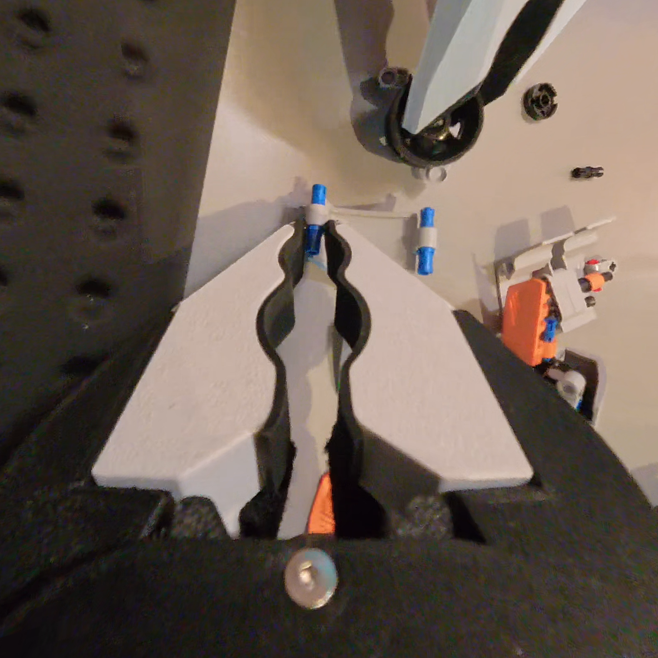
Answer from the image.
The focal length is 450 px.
distance camera pixel column 474, row 388
[millimeters]
Answer:
Approximately 80 mm
Kindly provide the distance between pixel column 444, row 407 and pixel column 256, row 214. [millimeters]
Answer:
Approximately 103 mm
Which sits further from the lens, pixel column 115, row 465 or pixel column 628, row 77?
Answer:
Pixel column 628, row 77
What's the distance between pixel column 269, row 455 and pixel column 412, row 494 (millimeters)?
Answer:
Approximately 23 mm
Check which of pixel column 256, row 214 and pixel column 269, row 455 is farther from the camera.
Answer:
Pixel column 256, row 214
How far is pixel column 412, row 494 from me, looking through this camera (millimeters)?
Answer:
Approximately 72 mm
How far is pixel column 444, row 407 from where the picture was taken (millimeters)?
Answer:
Approximately 77 mm
